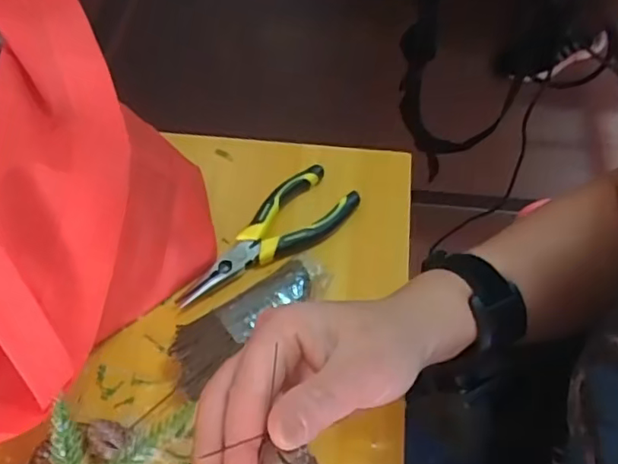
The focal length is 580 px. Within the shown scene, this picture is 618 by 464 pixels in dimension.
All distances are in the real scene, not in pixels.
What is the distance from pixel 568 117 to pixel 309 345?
1.104 metres

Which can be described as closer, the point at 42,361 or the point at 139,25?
the point at 42,361

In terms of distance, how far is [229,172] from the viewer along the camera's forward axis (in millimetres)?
515

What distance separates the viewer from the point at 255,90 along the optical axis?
917mm

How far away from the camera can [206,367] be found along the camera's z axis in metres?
0.380

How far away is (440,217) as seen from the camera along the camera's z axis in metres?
0.953

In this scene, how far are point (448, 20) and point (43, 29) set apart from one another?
1.858 ft

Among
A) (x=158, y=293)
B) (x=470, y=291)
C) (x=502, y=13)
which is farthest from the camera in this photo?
(x=502, y=13)

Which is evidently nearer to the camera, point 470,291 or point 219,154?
point 470,291

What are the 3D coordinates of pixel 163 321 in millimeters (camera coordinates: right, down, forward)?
(-106, 65, 418)

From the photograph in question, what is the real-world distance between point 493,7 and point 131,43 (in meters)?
0.491

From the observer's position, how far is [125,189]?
33.2 centimetres

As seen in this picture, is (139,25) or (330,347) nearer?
(330,347)

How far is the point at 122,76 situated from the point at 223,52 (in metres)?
0.162

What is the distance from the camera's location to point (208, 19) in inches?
29.13

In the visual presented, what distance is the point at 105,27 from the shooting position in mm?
755

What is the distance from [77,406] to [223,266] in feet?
0.454

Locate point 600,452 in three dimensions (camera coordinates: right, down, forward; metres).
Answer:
(0.116, 0.088, 0.240)

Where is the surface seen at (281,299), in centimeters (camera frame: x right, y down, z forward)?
(-2.0, 4.7, 40.7)

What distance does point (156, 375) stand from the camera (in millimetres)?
398

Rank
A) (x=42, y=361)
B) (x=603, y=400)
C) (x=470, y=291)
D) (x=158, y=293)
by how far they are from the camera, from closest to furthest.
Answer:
(x=603, y=400), (x=42, y=361), (x=470, y=291), (x=158, y=293)

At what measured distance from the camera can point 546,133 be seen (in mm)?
1199

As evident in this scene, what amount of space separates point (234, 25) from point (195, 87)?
0.156m
